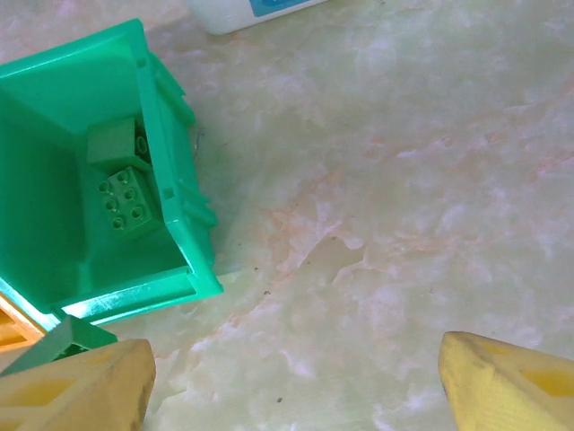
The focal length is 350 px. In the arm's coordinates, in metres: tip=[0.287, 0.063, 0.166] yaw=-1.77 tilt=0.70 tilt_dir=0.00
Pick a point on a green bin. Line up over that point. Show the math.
Green bin: pixel (66, 264)
Spot straight below the gripper: (333, 322)
Gap right in the image ≈ -0.187 m
Gap up in the image ≈ 0.044 m
Image right, in the arm's axes = (cos(yaw), sin(yaw)) = (cos(-1.77), sin(-1.77)) = (-0.198, -0.980)
Image up, in the arm's axes = (-sin(yaw), cos(yaw)) = (0.980, -0.198)
Move = gap right × image right + gap up × image up = -0.187 × (-0.198, -0.980) + 0.044 × (0.980, -0.198) = (0.080, 0.175) m
Target = tip + move = (0.287, 0.063) + (0.080, 0.175) = (0.367, 0.238) m
Length of the move = √(0.080² + 0.175²) = 0.192 m
Already lined up (within 0.02 m)? 0.192 ≥ 0.02, so no
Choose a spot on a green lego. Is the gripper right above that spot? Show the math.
Green lego: pixel (132, 211)
Spot straight below the gripper: (333, 322)
Gap right in the image ≈ -0.140 m
Gap up in the image ≈ 0.081 m
Image right, in the arm's axes = (cos(yaw), sin(yaw)) = (cos(-1.77), sin(-1.77)) = (-0.198, -0.980)
Image up, in the arm's axes = (-sin(yaw), cos(yaw)) = (0.980, -0.198)
Move = gap right × image right + gap up × image up = -0.140 × (-0.198, -0.980) + 0.081 × (0.980, -0.198) = (0.107, 0.121) m
Target = tip + move = (0.287, 0.063) + (0.107, 0.121) = (0.394, 0.184) m
Length of the move = √(0.107² + 0.121²) = 0.162 m
Lined up (within 0.02 m)? 0.162 ≥ 0.02, so no
